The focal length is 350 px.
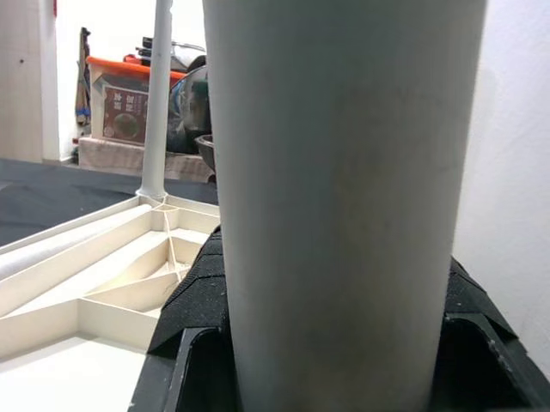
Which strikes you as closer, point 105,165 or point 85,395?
point 85,395

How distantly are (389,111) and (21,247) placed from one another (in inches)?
16.49

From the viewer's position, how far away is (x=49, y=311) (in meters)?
0.276

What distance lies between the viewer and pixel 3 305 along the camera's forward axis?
300 mm

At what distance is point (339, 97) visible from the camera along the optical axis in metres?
0.045

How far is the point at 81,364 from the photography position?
0.863ft

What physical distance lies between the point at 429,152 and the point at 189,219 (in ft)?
1.783

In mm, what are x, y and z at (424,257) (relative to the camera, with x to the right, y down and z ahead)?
(24, 9, 55)

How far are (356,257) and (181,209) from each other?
0.548 meters

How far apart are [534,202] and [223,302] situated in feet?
1.430

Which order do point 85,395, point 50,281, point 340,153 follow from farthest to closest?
point 50,281 → point 85,395 → point 340,153

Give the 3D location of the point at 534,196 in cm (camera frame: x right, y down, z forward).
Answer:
(28.7, -0.7, 38.5)

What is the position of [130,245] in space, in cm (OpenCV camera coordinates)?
(-19.8, 5.8, 47.4)

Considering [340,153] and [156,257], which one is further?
[156,257]

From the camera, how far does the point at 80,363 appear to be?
264 mm

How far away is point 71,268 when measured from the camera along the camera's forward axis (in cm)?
37.4

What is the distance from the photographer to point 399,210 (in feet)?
0.166

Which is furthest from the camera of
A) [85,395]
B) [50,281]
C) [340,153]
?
[50,281]

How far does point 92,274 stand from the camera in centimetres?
38.2

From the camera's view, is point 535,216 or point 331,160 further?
point 535,216

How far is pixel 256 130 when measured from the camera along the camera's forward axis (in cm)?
5.1

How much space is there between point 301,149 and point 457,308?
0.044 meters
